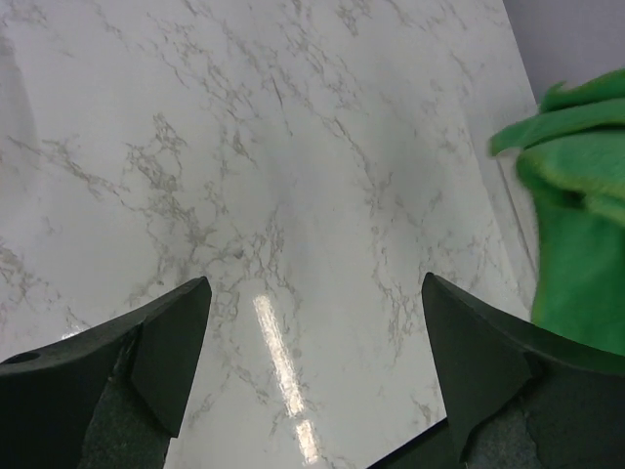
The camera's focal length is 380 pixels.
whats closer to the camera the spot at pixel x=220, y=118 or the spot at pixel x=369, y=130 the spot at pixel x=220, y=118
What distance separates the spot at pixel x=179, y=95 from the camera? about 44.6 cm
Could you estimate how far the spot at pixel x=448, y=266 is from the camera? about 57.4 cm
